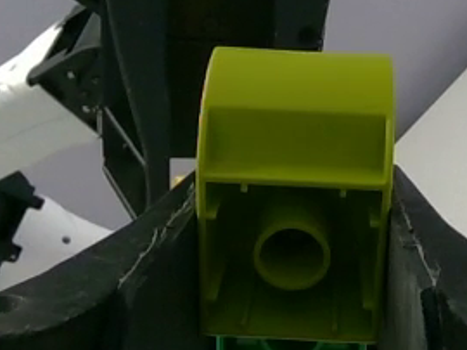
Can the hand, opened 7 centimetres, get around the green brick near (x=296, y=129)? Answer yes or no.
yes
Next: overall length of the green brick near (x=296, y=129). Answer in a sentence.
The longest measurement of the green brick near (x=296, y=129) is around 5.2 centimetres.
